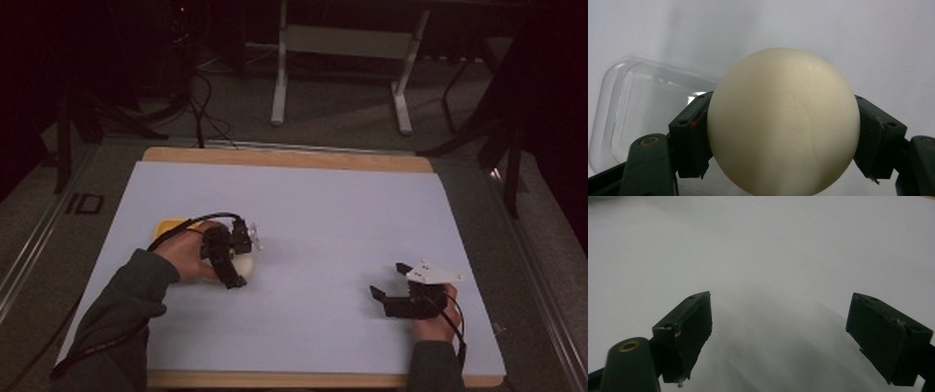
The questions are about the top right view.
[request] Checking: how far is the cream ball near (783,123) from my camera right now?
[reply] approx. 2.7 inches
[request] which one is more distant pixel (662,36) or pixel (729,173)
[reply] pixel (662,36)
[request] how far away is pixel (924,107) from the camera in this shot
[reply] approx. 5.3 inches
